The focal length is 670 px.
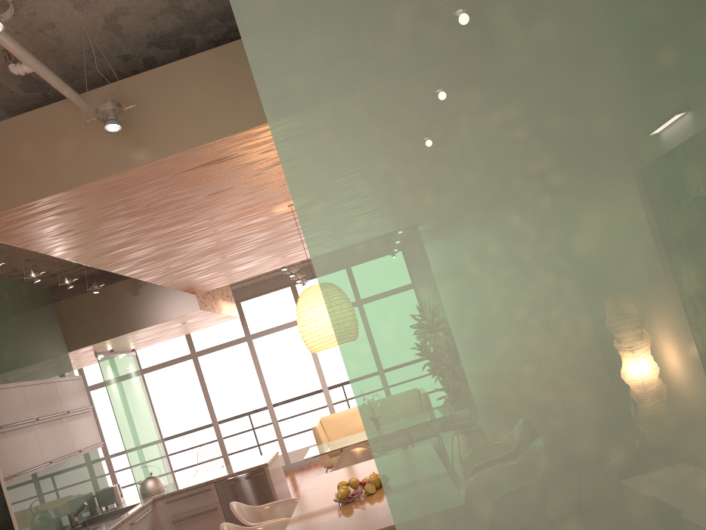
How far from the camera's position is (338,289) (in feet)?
6.30

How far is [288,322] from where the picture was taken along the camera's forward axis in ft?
38.2

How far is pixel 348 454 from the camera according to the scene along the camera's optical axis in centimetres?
596

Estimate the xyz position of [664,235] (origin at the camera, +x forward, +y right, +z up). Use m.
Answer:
(1.91, 0.87, 0.08)

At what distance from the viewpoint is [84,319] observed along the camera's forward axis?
7295 millimetres

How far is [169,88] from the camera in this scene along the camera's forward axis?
10.2 feet

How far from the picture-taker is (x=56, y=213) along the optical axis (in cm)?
332

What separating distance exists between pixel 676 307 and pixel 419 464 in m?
0.84

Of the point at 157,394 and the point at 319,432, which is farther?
the point at 157,394

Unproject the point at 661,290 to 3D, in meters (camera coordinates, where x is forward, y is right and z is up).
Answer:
(1.89, 0.86, -0.07)

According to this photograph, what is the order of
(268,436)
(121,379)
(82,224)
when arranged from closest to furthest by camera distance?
(82,224) < (121,379) < (268,436)

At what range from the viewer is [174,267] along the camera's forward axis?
548 cm

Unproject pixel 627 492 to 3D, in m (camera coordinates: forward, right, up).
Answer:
(1.83, 0.77, -0.64)

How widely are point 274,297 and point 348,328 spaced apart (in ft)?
32.5

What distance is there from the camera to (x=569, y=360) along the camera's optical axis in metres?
1.88

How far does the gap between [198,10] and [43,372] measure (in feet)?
15.5

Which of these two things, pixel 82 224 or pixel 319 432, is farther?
pixel 319 432

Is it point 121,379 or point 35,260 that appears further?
point 121,379

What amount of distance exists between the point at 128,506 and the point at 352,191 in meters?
5.48

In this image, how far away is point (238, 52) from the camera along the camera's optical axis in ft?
10.2

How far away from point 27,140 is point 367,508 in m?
2.59

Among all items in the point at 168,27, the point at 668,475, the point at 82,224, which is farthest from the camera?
the point at 82,224

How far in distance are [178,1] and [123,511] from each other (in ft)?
16.4
